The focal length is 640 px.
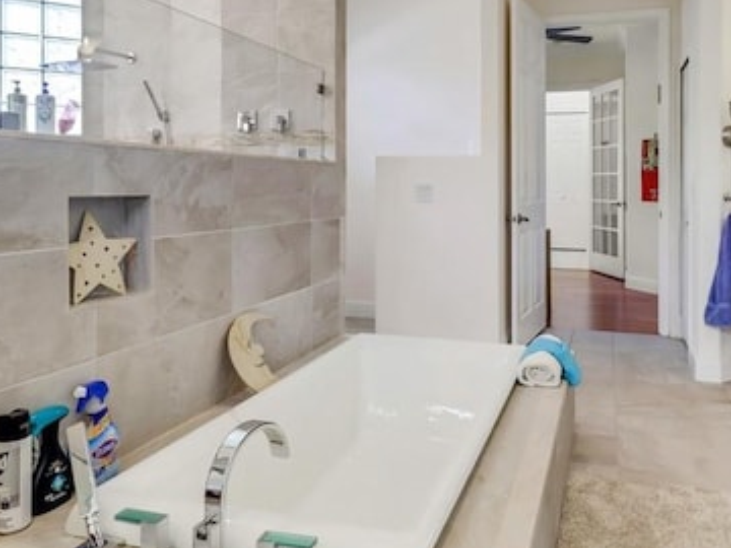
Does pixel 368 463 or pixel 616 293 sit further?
pixel 616 293

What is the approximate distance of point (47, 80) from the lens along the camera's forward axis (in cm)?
205

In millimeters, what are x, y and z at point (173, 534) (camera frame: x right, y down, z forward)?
(-363, 498, 1295)

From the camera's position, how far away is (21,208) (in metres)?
1.38

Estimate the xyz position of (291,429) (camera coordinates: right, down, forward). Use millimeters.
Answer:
(-222, 475, 2035)

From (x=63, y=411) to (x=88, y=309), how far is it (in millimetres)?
237

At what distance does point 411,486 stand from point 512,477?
608 millimetres

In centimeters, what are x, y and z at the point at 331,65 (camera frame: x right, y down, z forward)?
(-14, -93, 281)

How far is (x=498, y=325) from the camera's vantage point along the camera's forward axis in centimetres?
378

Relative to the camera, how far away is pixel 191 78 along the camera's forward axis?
108 inches

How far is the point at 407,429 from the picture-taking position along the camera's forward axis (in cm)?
243

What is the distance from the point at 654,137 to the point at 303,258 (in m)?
5.06

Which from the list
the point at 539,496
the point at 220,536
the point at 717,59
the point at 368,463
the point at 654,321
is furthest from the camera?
the point at 654,321

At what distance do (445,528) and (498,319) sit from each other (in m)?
2.53

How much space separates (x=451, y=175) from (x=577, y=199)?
5.13 m

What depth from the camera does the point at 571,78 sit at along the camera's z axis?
7.67 metres

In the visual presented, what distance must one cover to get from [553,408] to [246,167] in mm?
1278

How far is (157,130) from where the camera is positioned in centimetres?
257

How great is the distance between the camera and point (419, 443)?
2.36 meters

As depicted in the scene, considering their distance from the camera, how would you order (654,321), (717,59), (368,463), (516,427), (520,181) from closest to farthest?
(516,427) < (368,463) < (717,59) < (520,181) < (654,321)

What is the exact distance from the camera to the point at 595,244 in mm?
7840

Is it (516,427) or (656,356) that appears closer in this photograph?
(516,427)
